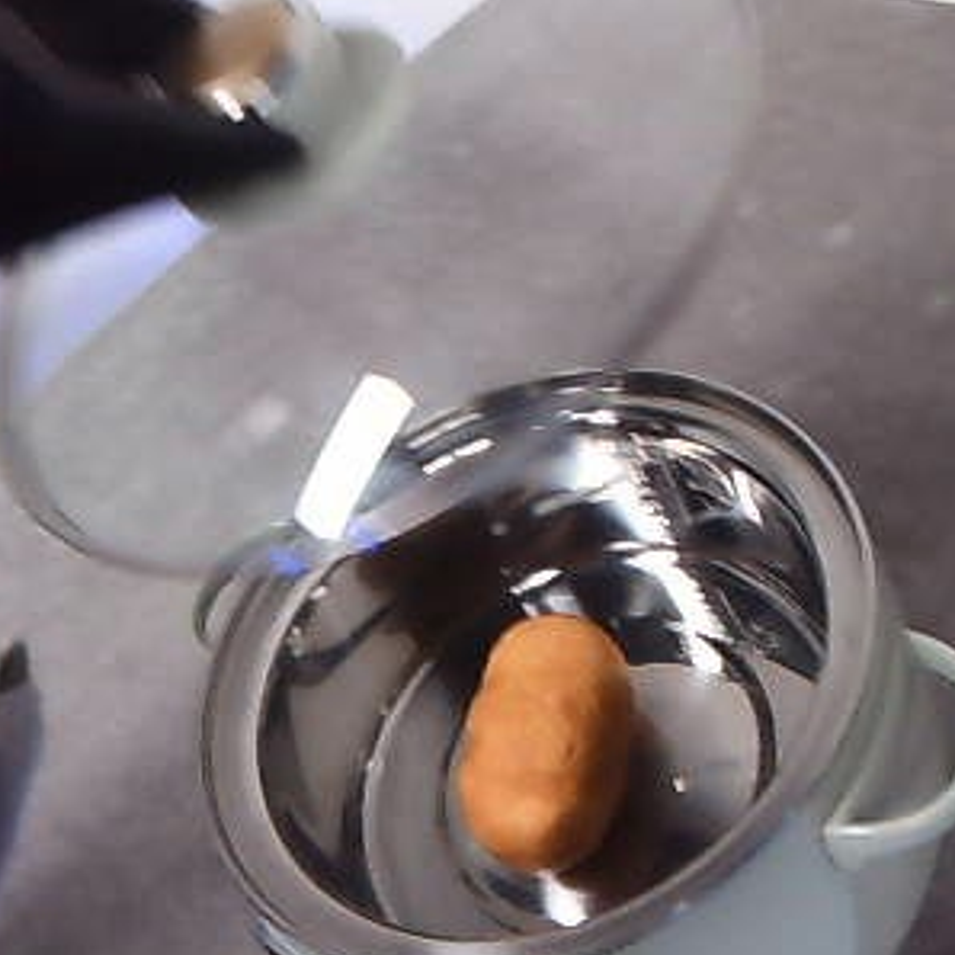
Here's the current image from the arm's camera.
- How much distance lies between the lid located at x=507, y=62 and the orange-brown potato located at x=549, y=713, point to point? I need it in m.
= 0.624
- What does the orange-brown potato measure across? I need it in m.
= 0.058
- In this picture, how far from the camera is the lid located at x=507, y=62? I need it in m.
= 1.013
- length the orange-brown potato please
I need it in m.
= 0.090
